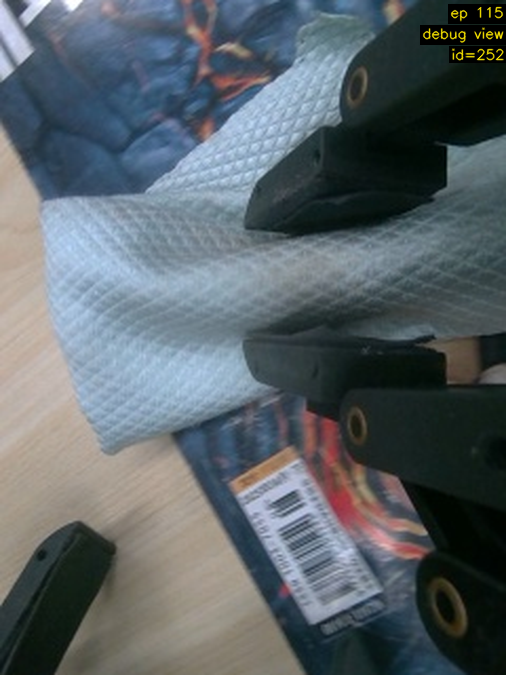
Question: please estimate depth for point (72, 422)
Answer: Around 5.7 in.

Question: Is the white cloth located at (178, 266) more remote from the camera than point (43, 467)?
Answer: No.

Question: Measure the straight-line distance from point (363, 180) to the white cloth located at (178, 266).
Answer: Around 1.5 in.

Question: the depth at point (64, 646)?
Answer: Around 4.8 in.

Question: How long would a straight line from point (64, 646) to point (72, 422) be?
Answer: Around 2.4 in.

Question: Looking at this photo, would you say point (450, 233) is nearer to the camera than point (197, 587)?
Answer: Yes.

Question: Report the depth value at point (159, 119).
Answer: Around 4.9 in.

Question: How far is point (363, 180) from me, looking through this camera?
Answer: Around 2.8 in.

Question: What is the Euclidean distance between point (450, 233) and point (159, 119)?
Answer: Around 3.5 in.

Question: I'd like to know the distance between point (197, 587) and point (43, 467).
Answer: Around 2.4 in.

